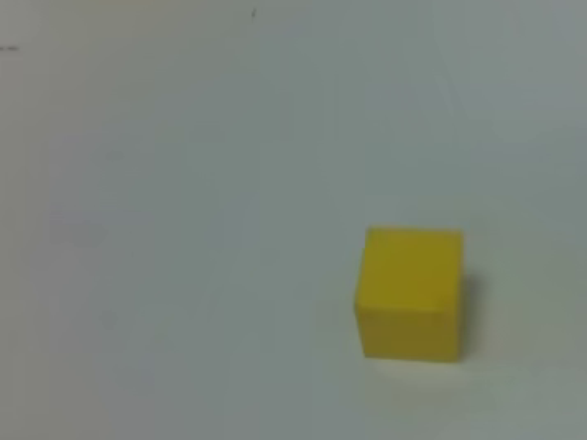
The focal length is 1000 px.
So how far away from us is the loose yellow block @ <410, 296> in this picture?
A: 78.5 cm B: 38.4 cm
B
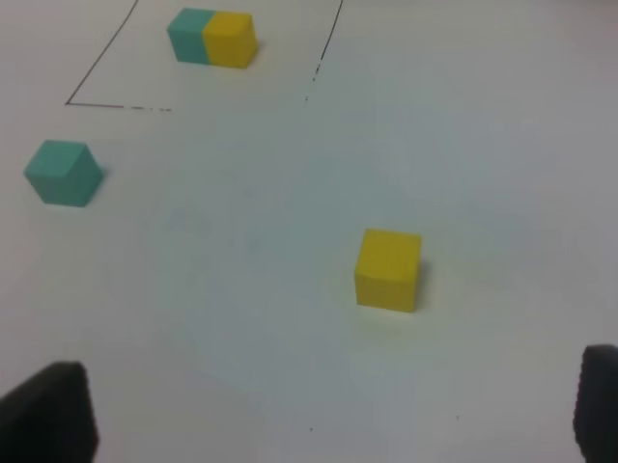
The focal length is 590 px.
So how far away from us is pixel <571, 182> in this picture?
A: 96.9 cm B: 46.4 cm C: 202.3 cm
B
